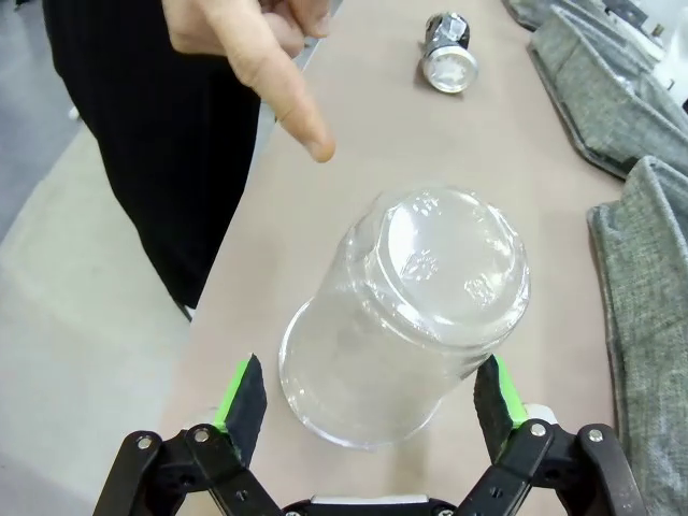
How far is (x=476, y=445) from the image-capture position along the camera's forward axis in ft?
0.603

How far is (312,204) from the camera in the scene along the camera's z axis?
0.795ft

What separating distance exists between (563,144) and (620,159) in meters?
0.066

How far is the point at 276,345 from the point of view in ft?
0.630

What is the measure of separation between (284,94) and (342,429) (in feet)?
0.492

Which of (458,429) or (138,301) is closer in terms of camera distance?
(458,429)

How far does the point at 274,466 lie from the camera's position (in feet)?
0.528

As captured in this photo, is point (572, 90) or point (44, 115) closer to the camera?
point (572, 90)

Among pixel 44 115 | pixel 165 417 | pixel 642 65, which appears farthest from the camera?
pixel 44 115

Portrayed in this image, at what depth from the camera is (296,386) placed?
0.169m

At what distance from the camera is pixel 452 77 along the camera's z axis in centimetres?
33.0

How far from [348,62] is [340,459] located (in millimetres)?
333

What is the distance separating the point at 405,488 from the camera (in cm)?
16.6

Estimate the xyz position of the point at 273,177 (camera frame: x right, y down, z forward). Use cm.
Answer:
(-4.9, -5.7, 24.7)

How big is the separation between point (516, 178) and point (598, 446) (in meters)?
0.265

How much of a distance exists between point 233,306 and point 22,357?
47.66 inches

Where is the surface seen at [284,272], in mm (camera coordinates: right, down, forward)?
(-36, 4, 214)

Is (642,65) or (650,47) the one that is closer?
(642,65)

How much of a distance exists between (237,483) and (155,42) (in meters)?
0.365

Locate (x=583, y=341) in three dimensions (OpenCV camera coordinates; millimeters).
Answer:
(161, 53, 232)

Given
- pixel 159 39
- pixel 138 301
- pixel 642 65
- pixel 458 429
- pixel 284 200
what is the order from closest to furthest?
pixel 458 429, pixel 284 200, pixel 159 39, pixel 642 65, pixel 138 301

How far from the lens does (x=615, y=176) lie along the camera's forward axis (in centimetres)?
34.9

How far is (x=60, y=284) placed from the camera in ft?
3.383
